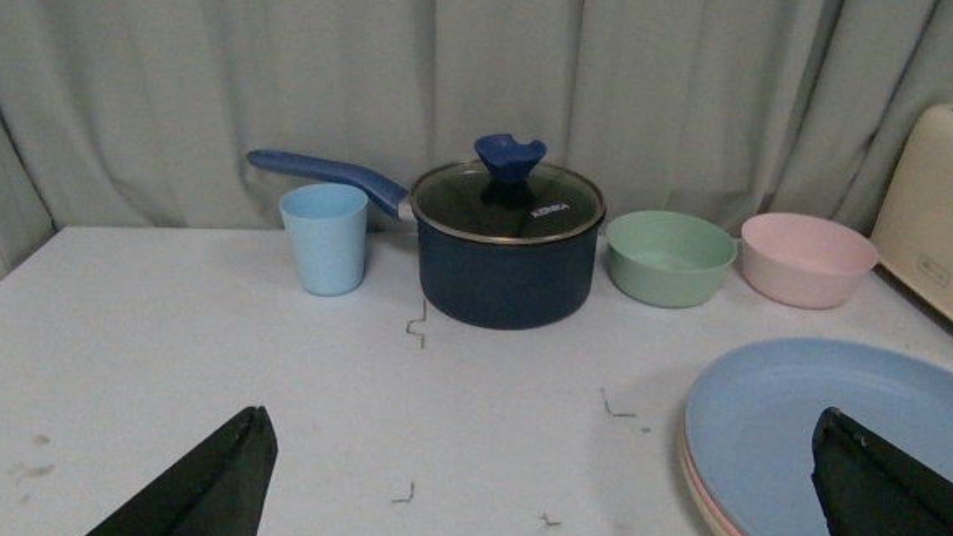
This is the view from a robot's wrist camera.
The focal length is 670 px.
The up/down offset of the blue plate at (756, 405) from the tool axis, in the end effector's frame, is 24.2 centimeters down.
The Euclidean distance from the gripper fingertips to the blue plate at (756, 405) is 41.4 centimeters.
